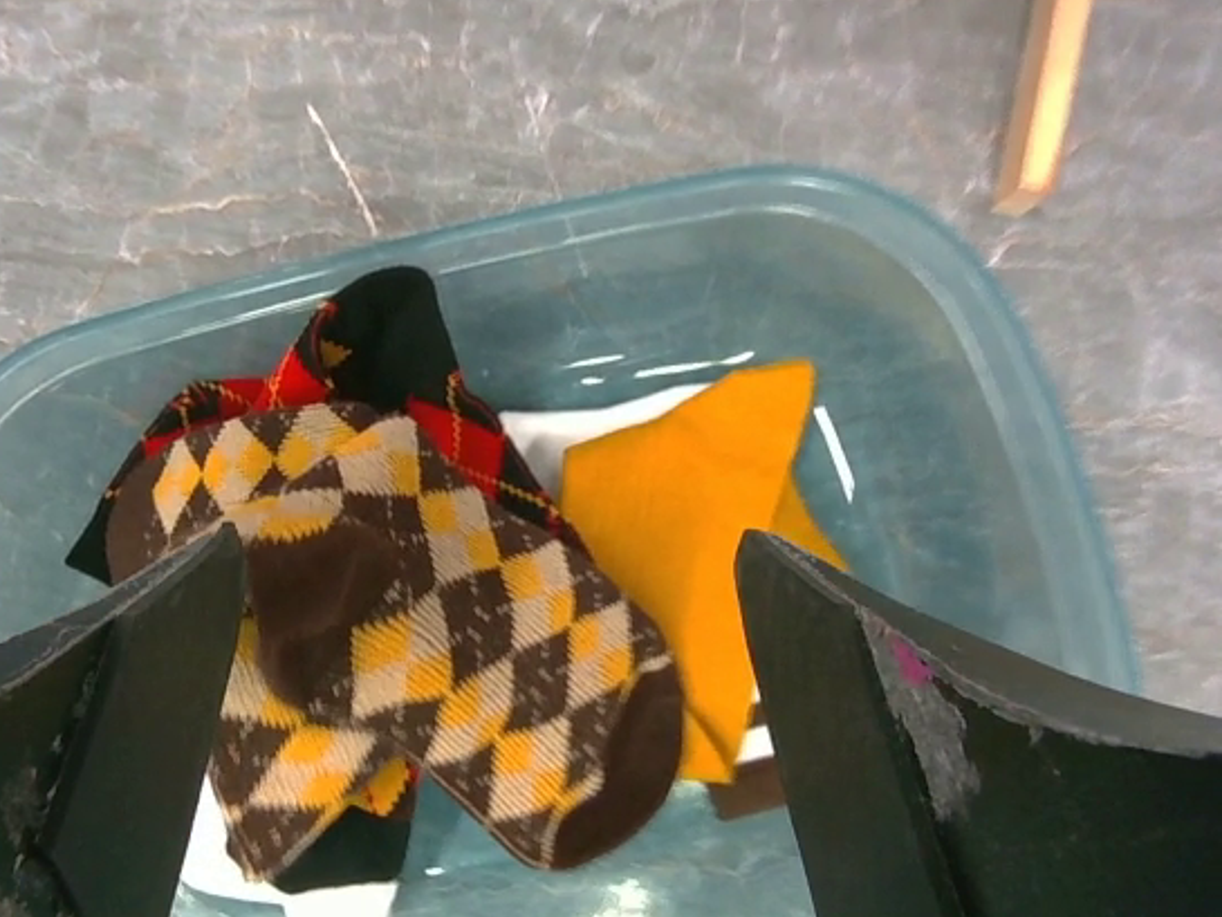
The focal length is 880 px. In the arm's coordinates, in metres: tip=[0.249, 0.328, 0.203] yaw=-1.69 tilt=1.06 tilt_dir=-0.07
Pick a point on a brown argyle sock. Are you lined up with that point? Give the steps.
Brown argyle sock: at (427, 619)
Where the gripper would land if lowered vertically: (528, 572)
Gap right in the picture ≈ -0.025 m
Gap up in the picture ≈ -0.013 m
Picture right, in the arm's axes = (cos(yaw), sin(yaw)) = (cos(-1.69), sin(-1.69)) = (-0.119, -0.993)
Picture up, in the arm's axes = (-sin(yaw), cos(yaw)) = (0.993, -0.119)
Move = gap right · picture right + gap up · picture up = -0.025 · (-0.119, -0.993) + (-0.013) · (0.993, -0.119) = (-0.010, 0.026) m
Goal = tip + move = (0.249, 0.328) + (-0.010, 0.026) = (0.239, 0.354) m
Distance to move = √((-0.010)² + 0.026²) = 0.028 m
Lined up (within 0.02 m)? 0.028 ≥ 0.02, so no
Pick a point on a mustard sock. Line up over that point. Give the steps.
Mustard sock: at (667, 494)
Where the gripper would land if lowered vertically: (528, 572)
Gap right in the picture ≈ 0.045 m
Gap up in the picture ≈ 0.028 m
Picture right, in the arm's axes = (cos(yaw), sin(yaw)) = (cos(-1.69), sin(-1.69)) = (-0.119, -0.993)
Picture up, in the arm's axes = (-sin(yaw), cos(yaw)) = (0.993, -0.119)
Move = gap right · picture right + gap up · picture up = 0.045 · (-0.119, -0.993) + 0.028 · (0.993, -0.119) = (0.022, -0.048) m
Goal = tip + move = (0.249, 0.328) + (0.022, -0.048) = (0.271, 0.280) m
Distance to move = √(0.022² + (-0.048)²) = 0.053 m
Lined up to begin with (within 0.02 m)? 0.053 ≥ 0.02, so no
